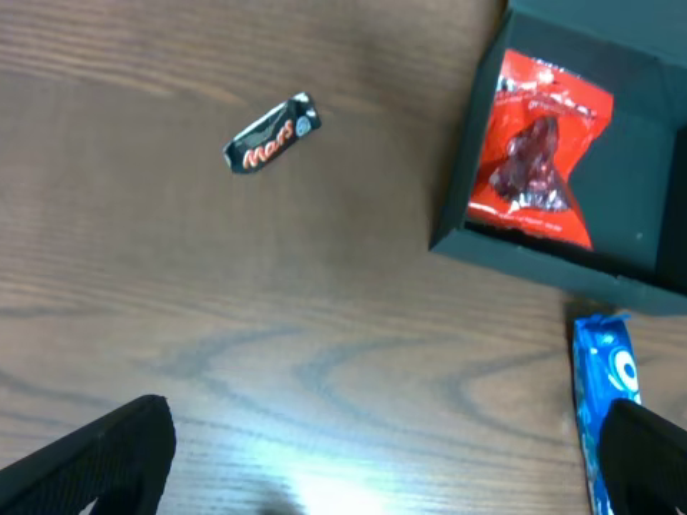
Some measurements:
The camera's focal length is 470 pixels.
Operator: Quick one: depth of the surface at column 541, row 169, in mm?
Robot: 345 millimetres
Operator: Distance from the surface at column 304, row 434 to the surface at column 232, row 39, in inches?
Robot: 13.1 inches
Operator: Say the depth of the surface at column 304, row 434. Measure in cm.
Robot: 35.5 centimetres
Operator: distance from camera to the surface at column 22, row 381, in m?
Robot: 0.356 metres
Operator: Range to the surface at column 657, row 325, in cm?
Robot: 37.6 centimetres
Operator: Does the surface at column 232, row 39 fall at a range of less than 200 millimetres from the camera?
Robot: no
